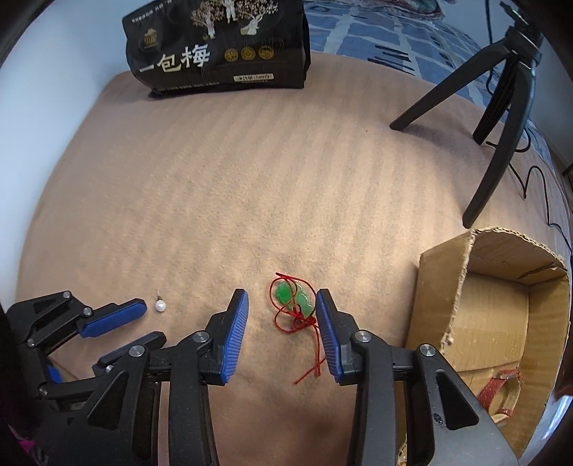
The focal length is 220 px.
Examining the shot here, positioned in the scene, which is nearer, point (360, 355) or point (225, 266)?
point (360, 355)

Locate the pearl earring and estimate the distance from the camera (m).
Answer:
[160, 305], 0.146 m

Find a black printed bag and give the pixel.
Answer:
[218, 47]

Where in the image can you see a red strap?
[498,387]

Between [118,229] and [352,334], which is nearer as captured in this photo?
[352,334]

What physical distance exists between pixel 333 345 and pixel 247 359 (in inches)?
3.27

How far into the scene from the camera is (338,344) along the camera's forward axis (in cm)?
7.4

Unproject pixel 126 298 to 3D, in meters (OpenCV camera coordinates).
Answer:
(-0.139, 0.054, 0.155)

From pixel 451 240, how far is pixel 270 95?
22.5 centimetres

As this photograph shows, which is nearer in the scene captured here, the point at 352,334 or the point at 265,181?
the point at 352,334

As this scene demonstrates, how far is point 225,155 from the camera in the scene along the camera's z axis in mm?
188

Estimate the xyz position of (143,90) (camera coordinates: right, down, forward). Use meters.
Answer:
(-0.240, -0.256, 0.261)

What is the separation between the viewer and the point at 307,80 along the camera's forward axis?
21.5 centimetres

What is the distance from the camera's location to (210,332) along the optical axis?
0.082 m

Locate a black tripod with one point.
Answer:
(501, 108)

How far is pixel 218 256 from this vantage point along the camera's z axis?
0.519ft

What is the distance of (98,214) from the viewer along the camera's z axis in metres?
0.188

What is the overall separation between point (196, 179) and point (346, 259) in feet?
0.471

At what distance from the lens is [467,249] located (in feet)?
0.254

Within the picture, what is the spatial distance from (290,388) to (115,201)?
24.6 centimetres

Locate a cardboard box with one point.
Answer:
[444,287]

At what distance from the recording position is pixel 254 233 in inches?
6.33
